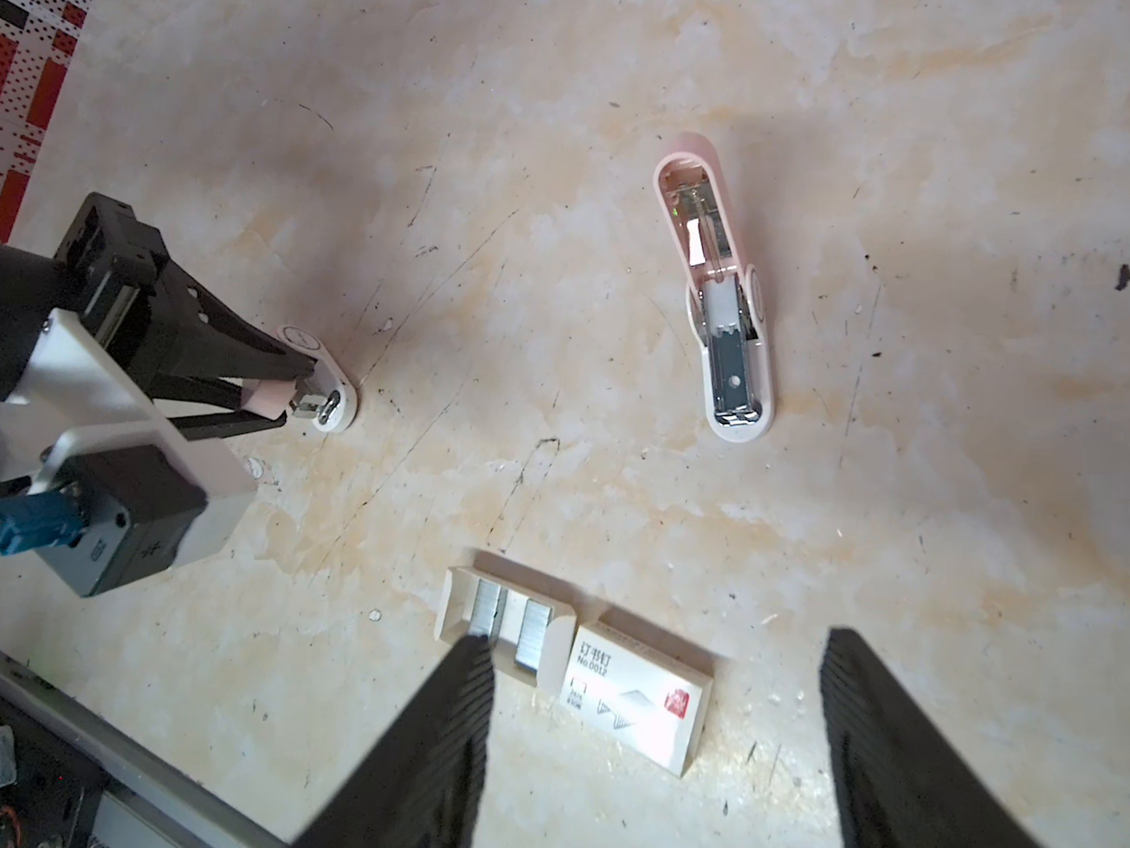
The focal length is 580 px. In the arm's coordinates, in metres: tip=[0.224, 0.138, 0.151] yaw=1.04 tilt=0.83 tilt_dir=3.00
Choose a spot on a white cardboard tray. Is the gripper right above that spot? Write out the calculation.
White cardboard tray: at (451, 598)
Going straight down, the gripper lands at: (786, 588)
Gap right in the picture ≈ -0.145 m
Gap up in the picture ≈ -0.008 m
Picture right, in the arm's axes = (cos(yaw), sin(yaw)) = (cos(1.04), sin(1.04)) = (0.506, 0.862)
Picture up, in the arm's axes = (-sin(yaw), cos(yaw)) = (-0.862, 0.506)
Move = gap right * picture right + gap up * picture up = -0.145 * (0.506, 0.862) + (-0.008) * (-0.862, 0.506) = (-0.066, -0.129) m
New position = tip + move = (0.224, 0.138) + (-0.066, -0.129) = (0.158, 0.009) m
Distance to move = sqrt((-0.066)^2 + (-0.129)^2) = 0.145 m
Lined up (within 0.02 m)? 0.145 >= 0.02, so no
